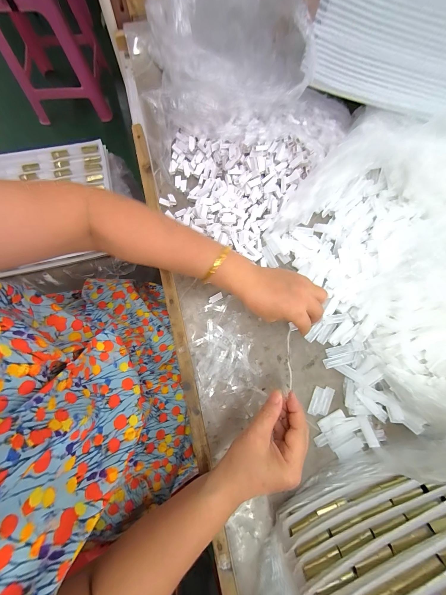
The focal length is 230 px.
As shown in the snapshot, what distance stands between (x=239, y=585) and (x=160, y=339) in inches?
13.69

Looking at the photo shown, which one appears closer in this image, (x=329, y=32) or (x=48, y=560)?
(x=48, y=560)

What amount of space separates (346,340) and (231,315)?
0.599ft

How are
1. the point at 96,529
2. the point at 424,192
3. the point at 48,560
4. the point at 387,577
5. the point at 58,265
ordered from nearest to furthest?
the point at 48,560
the point at 387,577
the point at 96,529
the point at 424,192
the point at 58,265

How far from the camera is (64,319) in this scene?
0.927ft

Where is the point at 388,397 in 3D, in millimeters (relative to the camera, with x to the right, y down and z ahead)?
(242, 146, 346)

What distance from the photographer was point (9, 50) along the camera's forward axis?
101.1 cm

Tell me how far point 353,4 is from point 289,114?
0.405 ft

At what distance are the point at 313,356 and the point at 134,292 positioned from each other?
32.5cm

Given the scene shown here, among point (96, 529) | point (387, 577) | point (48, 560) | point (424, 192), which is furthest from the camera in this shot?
point (424, 192)

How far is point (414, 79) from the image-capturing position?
335 mm

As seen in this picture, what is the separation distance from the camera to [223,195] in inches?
14.99

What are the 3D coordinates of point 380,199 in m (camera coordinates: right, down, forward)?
(0.268, -0.169, 0.404)

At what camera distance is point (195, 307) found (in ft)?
1.216

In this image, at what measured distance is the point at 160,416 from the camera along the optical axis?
37.0 centimetres

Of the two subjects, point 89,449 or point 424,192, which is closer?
point 89,449

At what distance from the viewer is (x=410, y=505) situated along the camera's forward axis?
0.255m

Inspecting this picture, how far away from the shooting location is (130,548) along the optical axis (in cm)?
25.2

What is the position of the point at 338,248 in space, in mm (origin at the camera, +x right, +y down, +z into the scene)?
(186, -79, 378)

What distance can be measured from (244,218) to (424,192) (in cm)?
28.4

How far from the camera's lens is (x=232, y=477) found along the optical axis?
235 millimetres

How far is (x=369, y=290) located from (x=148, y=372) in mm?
361
